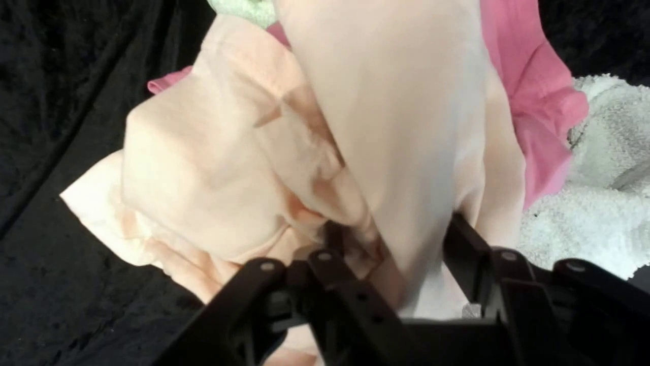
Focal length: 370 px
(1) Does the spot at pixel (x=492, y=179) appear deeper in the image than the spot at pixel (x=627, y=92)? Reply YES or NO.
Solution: NO
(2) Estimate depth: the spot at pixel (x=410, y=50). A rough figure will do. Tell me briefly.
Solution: I'd estimate 144 mm.
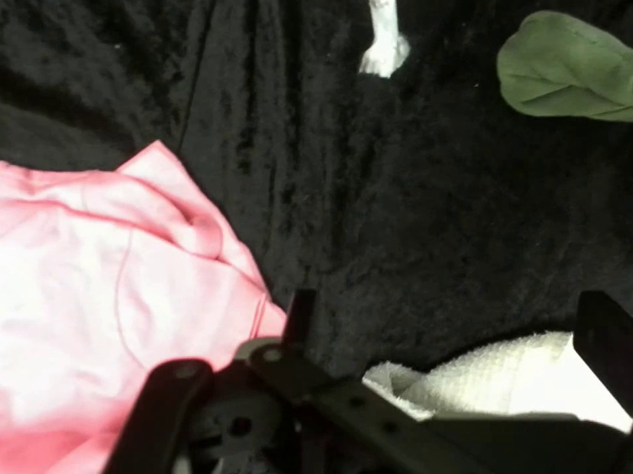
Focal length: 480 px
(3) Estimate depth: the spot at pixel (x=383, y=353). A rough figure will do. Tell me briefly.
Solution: I'd estimate 297 mm.
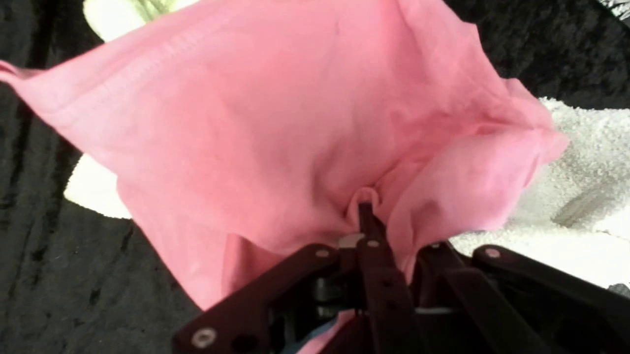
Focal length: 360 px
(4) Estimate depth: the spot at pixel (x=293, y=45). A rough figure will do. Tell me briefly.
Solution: I'd estimate 176 mm.
